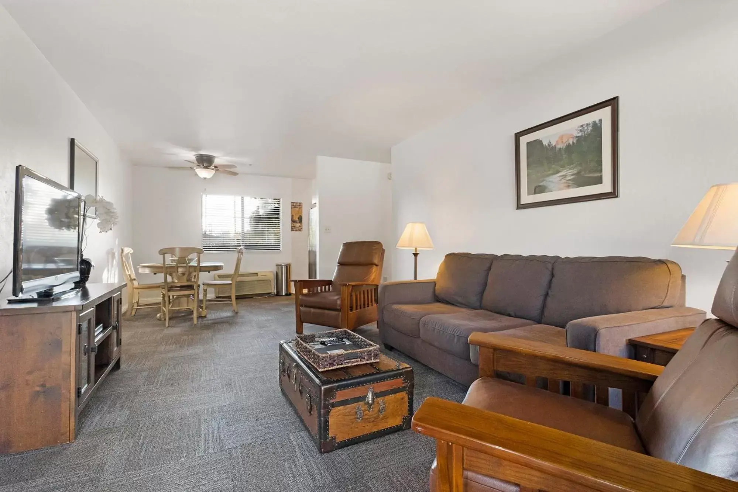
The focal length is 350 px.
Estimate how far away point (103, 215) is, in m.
2.750
